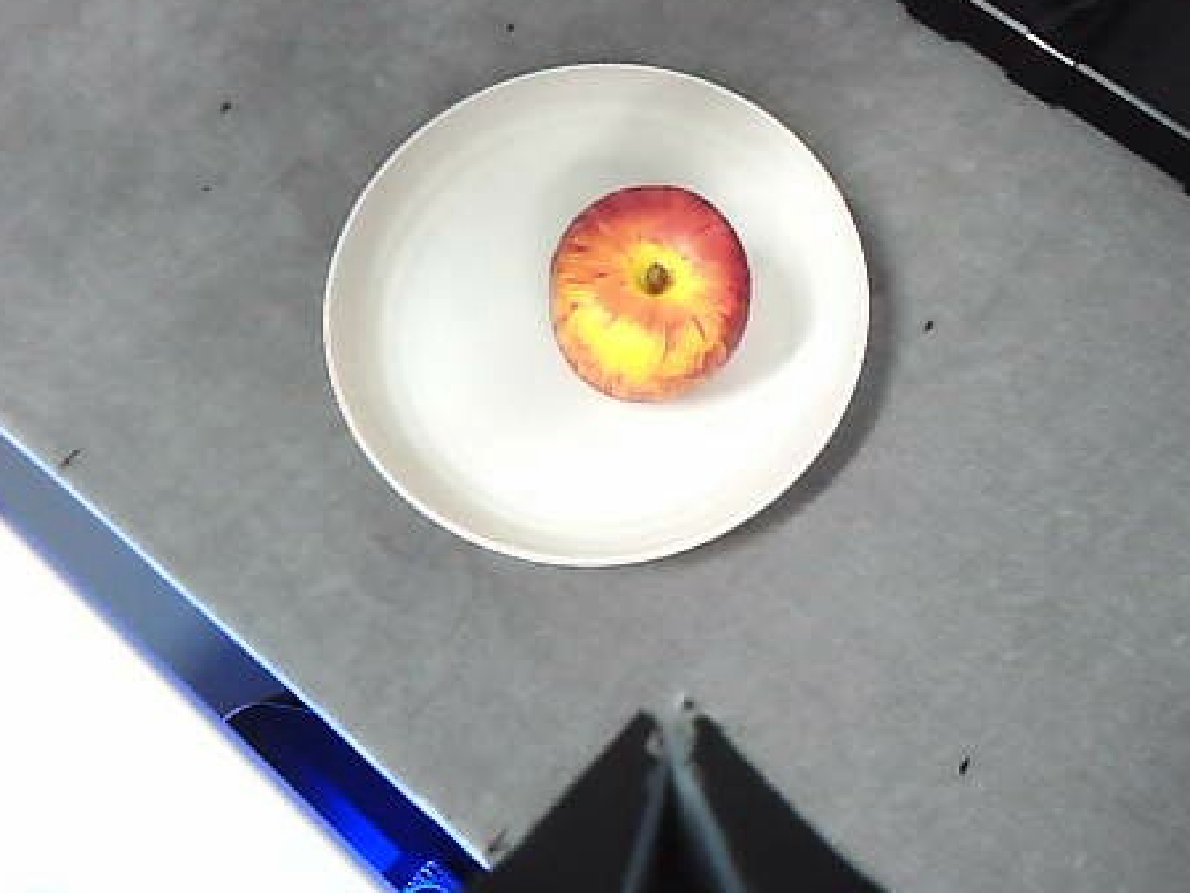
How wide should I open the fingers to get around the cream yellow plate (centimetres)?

20 centimetres

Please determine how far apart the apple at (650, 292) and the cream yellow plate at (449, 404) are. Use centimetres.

10 centimetres

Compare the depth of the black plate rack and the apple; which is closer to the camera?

The apple

